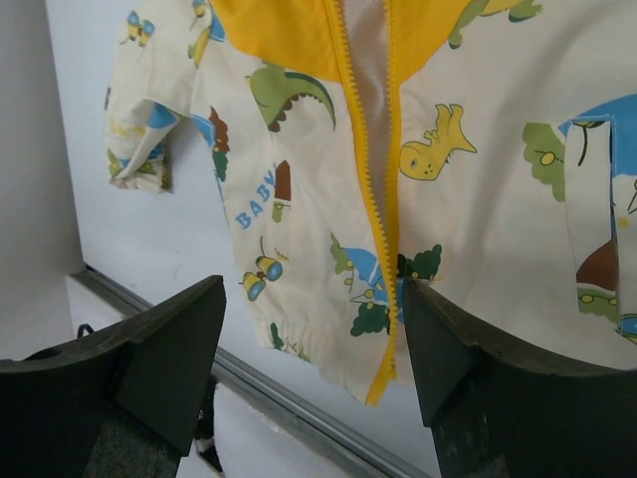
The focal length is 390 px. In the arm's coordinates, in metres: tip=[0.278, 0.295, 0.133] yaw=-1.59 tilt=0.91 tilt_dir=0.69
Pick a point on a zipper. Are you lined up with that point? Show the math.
Zipper: at (385, 243)
Where the gripper would land if lowered straight down: (428, 239)
Error right in the image ≈ -0.021 m
Error up in the image ≈ -0.003 m
Image right, in the arm's axes = (cos(yaw), sin(yaw)) = (cos(-1.59), sin(-1.59)) = (-0.019, -1.000)
Image up, in the arm's axes = (-sin(yaw), cos(yaw)) = (1.000, -0.019)
Move = error right × image right + error up × image up = -0.021 × (-0.019, -1.000) + (-0.003) × (1.000, -0.019) = (-0.003, 0.021) m
Goal = tip + move = (0.278, 0.295) + (-0.003, 0.021) = (0.275, 0.316) m
Length of the move = √((-0.003)² + 0.021²) = 0.021 m
Lined up (within 0.02 m)? 0.021 ≥ 0.02, so no
